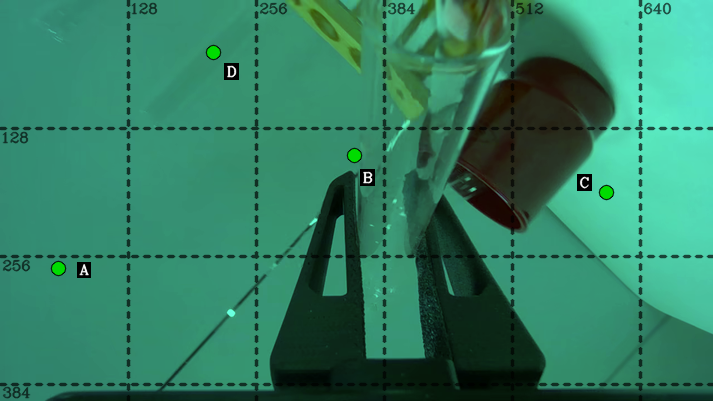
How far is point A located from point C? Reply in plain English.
It comes to 573 millimetres.
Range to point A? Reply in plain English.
Its depth is about 410 millimetres.
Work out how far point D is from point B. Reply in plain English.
I'd say 193 millimetres.
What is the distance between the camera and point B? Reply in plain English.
Somewhere near 419 millimetres.
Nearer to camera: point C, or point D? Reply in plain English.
Looks like point C.
